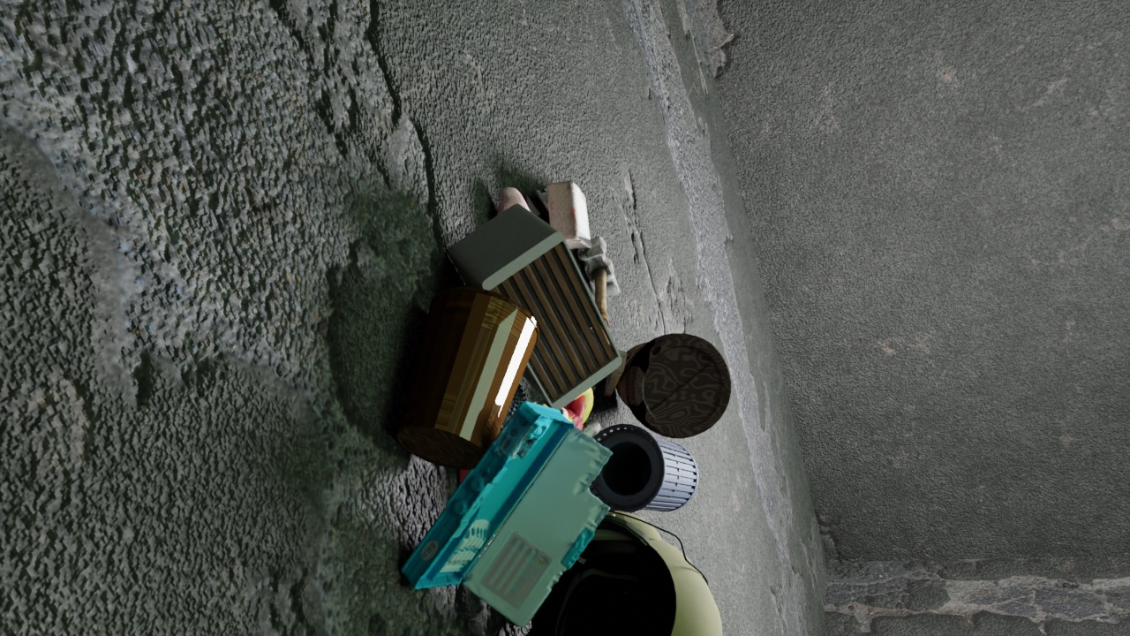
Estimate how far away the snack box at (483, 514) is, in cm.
99.9
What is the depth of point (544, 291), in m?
0.994
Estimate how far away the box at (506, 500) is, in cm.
88.3
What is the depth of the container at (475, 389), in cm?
90.5
